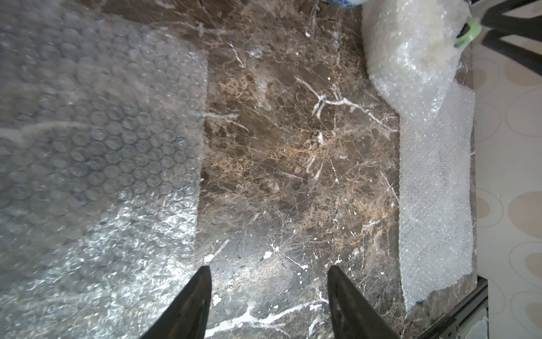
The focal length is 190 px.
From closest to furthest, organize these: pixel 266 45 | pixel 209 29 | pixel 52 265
pixel 52 265 → pixel 209 29 → pixel 266 45

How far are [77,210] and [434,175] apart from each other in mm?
527

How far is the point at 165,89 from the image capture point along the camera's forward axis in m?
0.16

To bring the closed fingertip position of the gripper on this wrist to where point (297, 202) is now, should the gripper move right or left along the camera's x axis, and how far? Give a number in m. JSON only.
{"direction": "right", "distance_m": 0.035}

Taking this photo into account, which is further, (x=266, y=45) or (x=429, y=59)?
(x=429, y=59)

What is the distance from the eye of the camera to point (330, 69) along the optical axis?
0.834 ft

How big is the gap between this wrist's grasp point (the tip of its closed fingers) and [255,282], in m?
0.12

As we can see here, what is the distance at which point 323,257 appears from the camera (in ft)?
0.81

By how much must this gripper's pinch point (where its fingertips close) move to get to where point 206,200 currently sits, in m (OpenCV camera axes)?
(-0.059, -0.023, 0.084)

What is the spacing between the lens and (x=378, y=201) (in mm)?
301

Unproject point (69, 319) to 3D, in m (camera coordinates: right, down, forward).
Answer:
(-0.140, 0.099, 0.133)

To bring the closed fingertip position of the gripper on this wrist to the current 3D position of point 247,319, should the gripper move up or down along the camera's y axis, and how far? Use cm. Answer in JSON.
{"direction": "down", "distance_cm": 9.6}

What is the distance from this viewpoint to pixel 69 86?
13.3 cm

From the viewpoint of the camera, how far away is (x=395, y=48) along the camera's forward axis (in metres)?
0.22

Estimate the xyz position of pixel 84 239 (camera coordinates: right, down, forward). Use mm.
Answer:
(-133, 47, 137)

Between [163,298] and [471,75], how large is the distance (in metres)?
0.77

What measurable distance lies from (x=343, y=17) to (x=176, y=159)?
0.29 meters

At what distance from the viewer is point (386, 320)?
30.9 centimetres

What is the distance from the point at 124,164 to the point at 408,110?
0.35 meters

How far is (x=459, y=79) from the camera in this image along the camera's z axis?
0.45 m

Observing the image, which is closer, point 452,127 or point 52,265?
point 52,265

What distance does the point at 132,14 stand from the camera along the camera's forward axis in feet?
0.51

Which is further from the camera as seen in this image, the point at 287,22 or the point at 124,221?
the point at 287,22

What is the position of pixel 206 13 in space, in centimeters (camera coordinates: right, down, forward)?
(-5.9, -13.9, 18.1)

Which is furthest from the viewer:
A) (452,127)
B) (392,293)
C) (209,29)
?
(452,127)

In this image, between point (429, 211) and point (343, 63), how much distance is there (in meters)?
0.31

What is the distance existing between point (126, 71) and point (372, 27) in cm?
28.4
